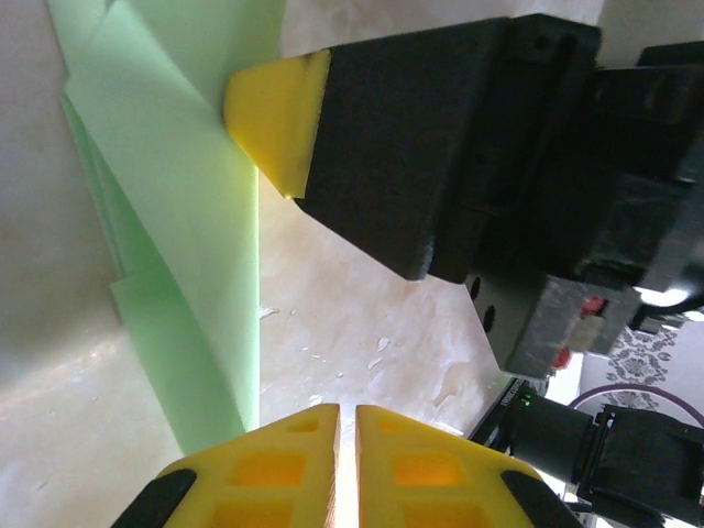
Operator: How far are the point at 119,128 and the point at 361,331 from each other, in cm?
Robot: It's about 12.7 cm.
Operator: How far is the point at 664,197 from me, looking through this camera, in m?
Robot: Roughly 0.070 m.
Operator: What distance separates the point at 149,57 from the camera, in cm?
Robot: Estimated at 10.2 cm.
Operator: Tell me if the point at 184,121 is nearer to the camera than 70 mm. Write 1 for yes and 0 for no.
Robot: 0
